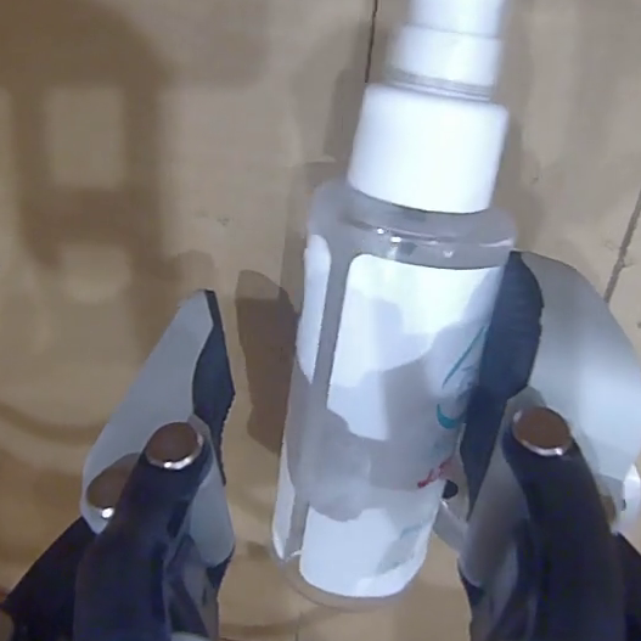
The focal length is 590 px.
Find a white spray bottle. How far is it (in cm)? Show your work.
Pixel: (406, 243)
Endpoints: (307, 237), (496, 290)
Span in pixels = √((496 - 307)² + (290 - 237)²) = 196 px
Real span ≈ 3.5 cm
Distance = focal length · real span / span in pixels = 590 · 3.5 / 196 = 10.5 cm
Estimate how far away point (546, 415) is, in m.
0.09
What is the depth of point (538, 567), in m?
0.07
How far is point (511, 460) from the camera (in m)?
0.08
